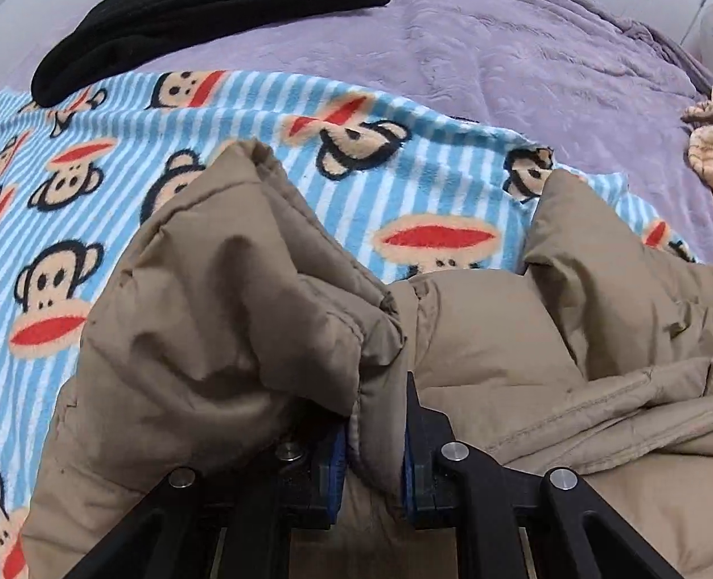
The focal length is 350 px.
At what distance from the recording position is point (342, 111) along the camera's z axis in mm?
218

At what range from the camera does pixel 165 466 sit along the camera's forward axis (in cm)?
7.6

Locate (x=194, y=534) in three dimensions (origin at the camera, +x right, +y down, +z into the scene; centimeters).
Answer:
(-3.4, 5.0, 5.4)

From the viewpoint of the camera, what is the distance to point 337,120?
21.7 centimetres

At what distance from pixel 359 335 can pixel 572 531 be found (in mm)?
67

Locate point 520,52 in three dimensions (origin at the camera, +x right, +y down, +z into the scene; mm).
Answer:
(207, -307, 339)

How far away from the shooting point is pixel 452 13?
1.165 feet

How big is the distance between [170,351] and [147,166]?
0.632 ft

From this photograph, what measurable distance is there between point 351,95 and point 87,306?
0.702 feet

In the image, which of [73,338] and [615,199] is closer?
[73,338]

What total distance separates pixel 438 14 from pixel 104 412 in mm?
511

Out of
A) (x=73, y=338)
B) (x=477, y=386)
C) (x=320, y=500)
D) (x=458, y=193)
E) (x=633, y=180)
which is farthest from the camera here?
(x=633, y=180)

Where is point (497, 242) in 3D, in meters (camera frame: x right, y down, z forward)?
(0.083, -0.029, 0.196)

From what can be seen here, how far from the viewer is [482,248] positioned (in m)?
0.194

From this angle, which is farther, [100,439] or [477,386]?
[477,386]

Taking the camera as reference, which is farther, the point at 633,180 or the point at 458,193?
the point at 633,180

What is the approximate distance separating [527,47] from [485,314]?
44.2 cm

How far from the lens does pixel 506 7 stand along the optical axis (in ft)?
1.414

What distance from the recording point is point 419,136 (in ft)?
0.721

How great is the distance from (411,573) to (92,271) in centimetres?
21.4

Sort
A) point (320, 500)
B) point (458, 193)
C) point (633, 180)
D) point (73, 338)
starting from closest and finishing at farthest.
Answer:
point (320, 500), point (73, 338), point (458, 193), point (633, 180)

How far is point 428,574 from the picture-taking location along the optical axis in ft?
0.279

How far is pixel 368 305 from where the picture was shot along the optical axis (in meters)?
0.095
